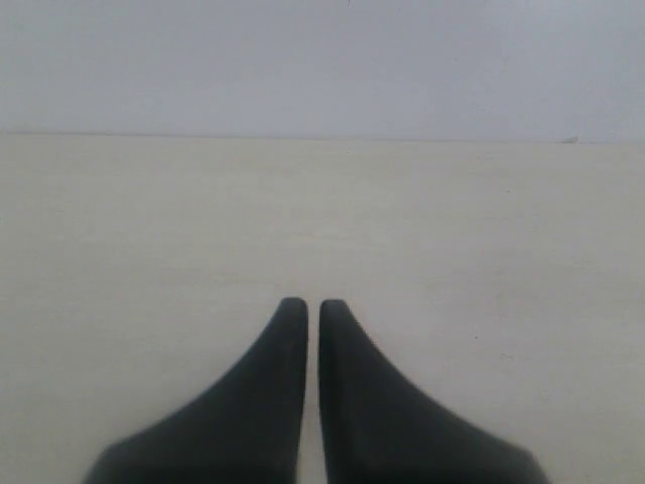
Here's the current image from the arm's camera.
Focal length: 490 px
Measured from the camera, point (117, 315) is 387 mm away.
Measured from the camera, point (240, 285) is 419 mm away.
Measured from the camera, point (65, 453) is 291 mm away.
